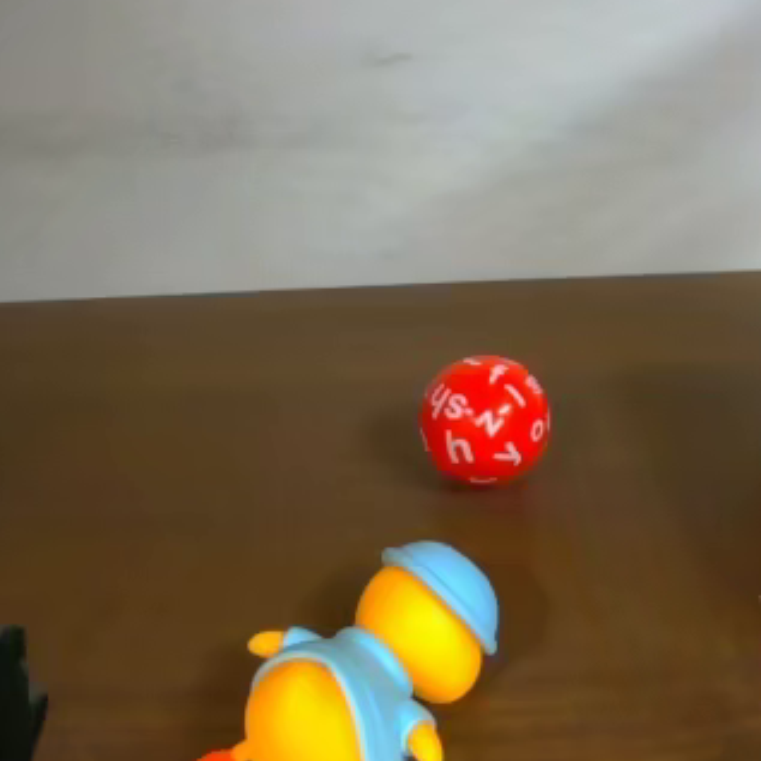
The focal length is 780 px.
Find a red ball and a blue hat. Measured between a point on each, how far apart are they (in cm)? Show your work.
Red ball: at (486, 418), depth ≈ 37.0 cm
Blue hat: at (442, 567), depth ≈ 28.7 cm
Gap across the image ≈ 5.6 cm
Depth gap = 37.0 - 28.7 = 8.3 cm
Total distance = √(gap across the image² + depth gap²) = √(5.6² + 8.3²) = 10.0 cm
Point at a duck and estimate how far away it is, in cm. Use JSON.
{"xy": [334, 716], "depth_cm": 23.9}
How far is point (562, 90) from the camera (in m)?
0.568
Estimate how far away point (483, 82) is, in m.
0.566
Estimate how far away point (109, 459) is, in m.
0.445
